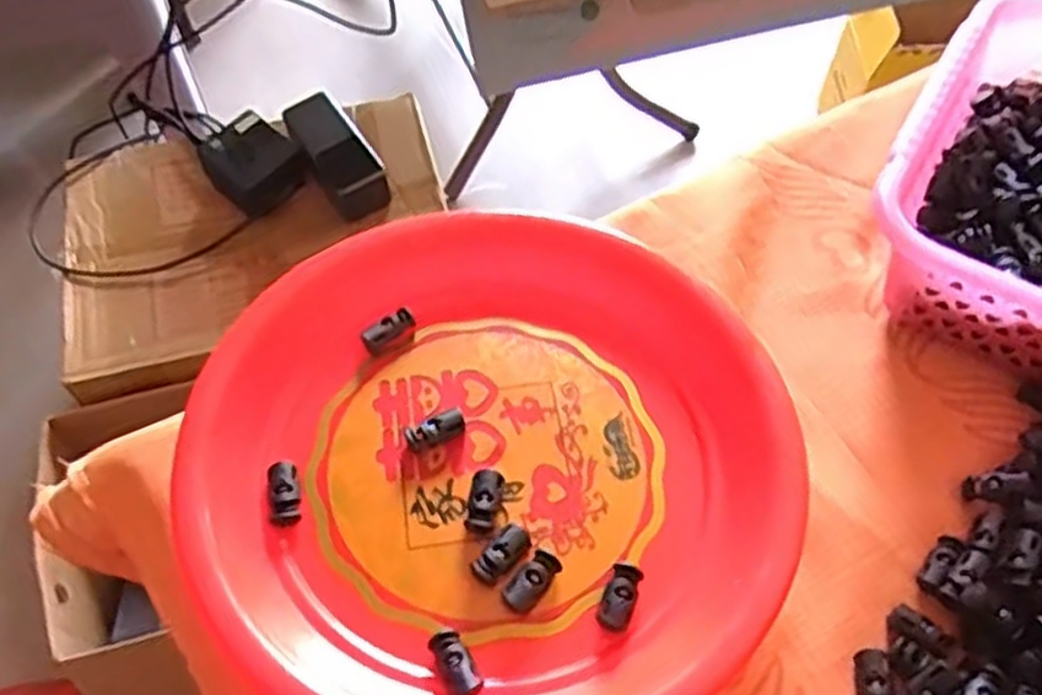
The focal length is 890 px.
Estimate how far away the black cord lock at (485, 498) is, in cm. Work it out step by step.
Opposite edges: (492, 469), (479, 535)
Real span ≈ 2.9 cm
Apparent span = √((492 − 479)² + (535 − 469)²) = 67 px
Depth = focal length × real span ÷ apparent span = 890 × 2.9 ÷ 67 = 38.5 cm
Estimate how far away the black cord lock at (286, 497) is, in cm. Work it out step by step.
Opposite edges: (284, 460), (284, 526)
Real span ≈ 2.8 cm
Apparent span = 526 − 460 = 66 px
Depth = focal length × real span ÷ apparent span = 890 × 2.8 ÷ 66 = 37.8 cm
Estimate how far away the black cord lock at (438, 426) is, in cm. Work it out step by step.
Opposite edges: (405, 441), (464, 418)
Real span ≈ 2.8 cm
Apparent span = √((464 − 405)² + (441 − 418)²) = 63 px
Depth = focal length × real span ÷ apparent span = 890 × 2.8 ÷ 63 = 39.6 cm
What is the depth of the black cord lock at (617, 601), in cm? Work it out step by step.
Opposite edges: (631, 564), (607, 631)
Real span ≈ 2.9 cm
Apparent span = √((631 − 607)² + (631 − 564)²) = 71 px
Depth = focal length × real span ÷ apparent span = 890 × 2.9 ÷ 71 = 36.4 cm
